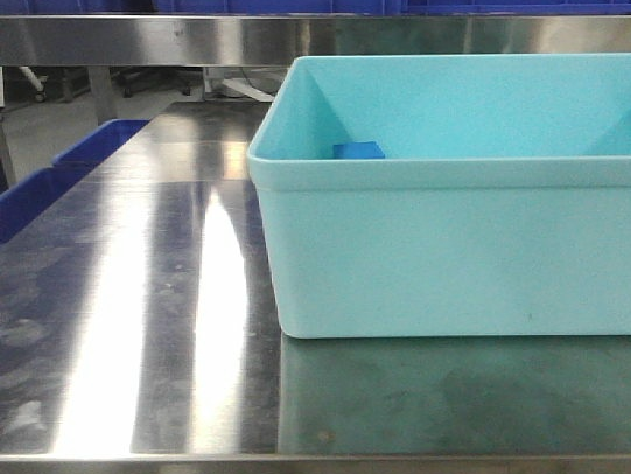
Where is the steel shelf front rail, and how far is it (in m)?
(156, 40), 0.686 m
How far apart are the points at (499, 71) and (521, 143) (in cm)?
6.3
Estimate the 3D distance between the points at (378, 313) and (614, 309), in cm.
11.7
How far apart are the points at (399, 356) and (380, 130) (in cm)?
23.5
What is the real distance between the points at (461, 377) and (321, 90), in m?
0.266
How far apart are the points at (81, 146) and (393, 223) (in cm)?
125.0
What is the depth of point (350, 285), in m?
0.276
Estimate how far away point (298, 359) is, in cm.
29.4
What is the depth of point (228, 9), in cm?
74.7
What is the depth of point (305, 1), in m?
0.747
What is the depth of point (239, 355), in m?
0.283
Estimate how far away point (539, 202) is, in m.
0.258
